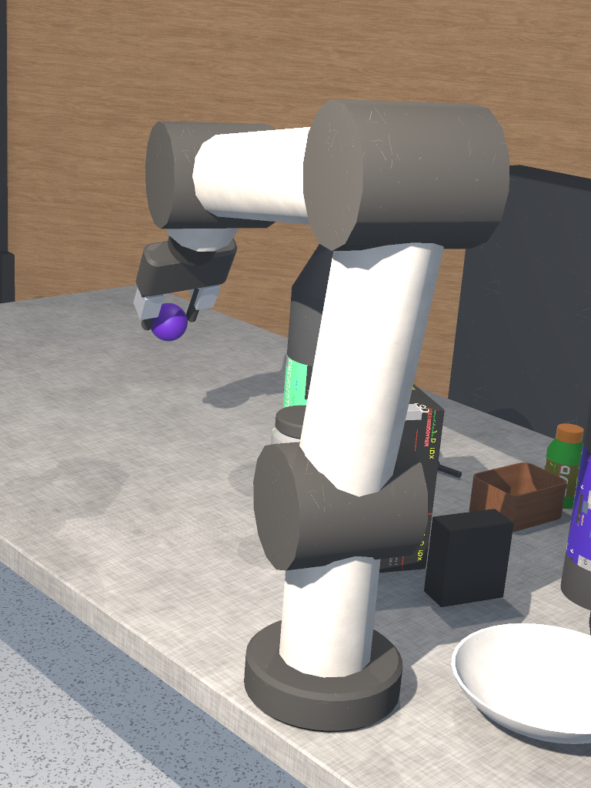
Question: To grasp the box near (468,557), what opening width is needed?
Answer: About 0.08 m

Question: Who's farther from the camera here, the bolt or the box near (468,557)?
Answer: The bolt

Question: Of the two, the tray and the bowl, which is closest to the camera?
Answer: The bowl

